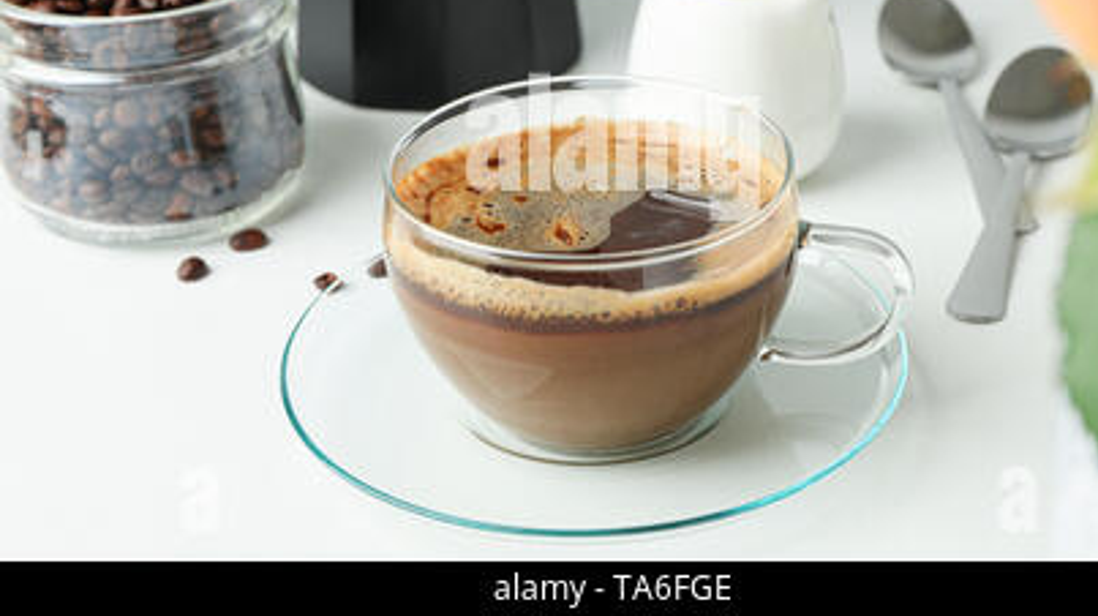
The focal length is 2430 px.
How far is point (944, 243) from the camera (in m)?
0.657
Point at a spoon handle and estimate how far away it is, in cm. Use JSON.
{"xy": [993, 254], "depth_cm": 64.1}
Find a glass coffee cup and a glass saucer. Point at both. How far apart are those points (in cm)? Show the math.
Glass coffee cup: at (608, 263), depth ≈ 51.1 cm
Glass saucer: at (510, 491), depth ≈ 54.0 cm
Gap in the image plane ≈ 5.6 cm
Depth gap = 54.0 - 51.1 = 2.9 cm
Straight-line distance = √(gap in the image plane² + depth gap²) = √(5.6² + 2.9²) = 6.3 cm
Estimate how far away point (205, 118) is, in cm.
65.3
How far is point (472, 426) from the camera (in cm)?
56.2
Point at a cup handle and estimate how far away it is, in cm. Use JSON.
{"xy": [886, 322], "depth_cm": 56.5}
